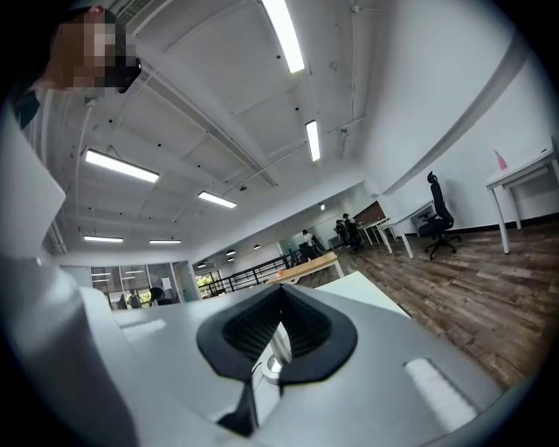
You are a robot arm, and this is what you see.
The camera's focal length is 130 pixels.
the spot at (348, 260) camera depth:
391.5 centimetres
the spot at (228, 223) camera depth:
485.2 centimetres
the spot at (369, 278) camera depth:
209.6 centimetres
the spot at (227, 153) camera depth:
272.0 centimetres
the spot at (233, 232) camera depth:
475.3 centimetres
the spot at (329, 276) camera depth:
327.3 centimetres
